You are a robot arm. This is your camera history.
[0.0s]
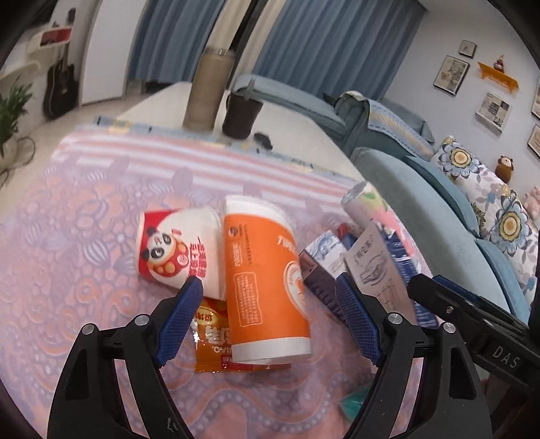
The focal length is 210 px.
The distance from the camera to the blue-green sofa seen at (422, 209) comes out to sixty-five centimetres.
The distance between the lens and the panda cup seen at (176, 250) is fourteen centimetres.
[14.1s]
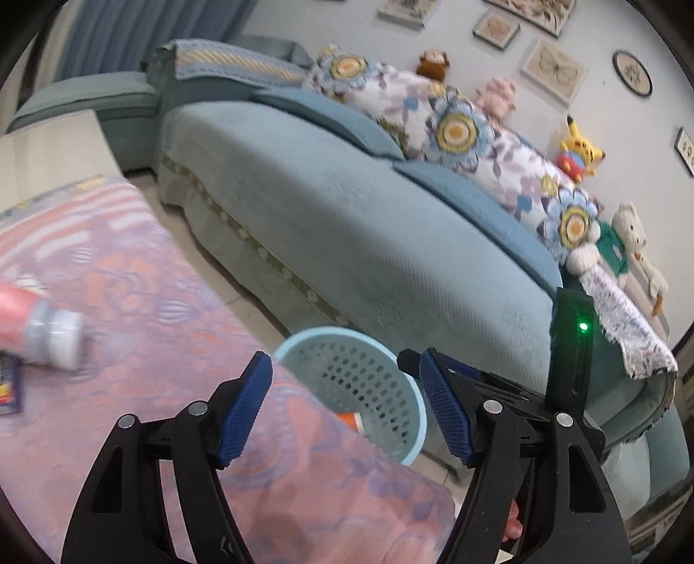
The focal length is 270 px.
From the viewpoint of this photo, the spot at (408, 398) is forty-five centimetres away.
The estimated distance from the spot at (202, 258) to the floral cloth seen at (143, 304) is sixty-seven centimetres.
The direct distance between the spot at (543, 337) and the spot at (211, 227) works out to ninety centimetres.
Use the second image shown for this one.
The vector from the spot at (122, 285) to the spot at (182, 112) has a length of eighty-one centimetres.
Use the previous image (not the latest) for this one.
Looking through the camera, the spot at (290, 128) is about sixty-six centimetres away.
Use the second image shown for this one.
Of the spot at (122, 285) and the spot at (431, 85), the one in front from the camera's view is the spot at (122, 285).
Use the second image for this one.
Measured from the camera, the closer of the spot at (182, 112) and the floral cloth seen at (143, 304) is the floral cloth seen at (143, 304).
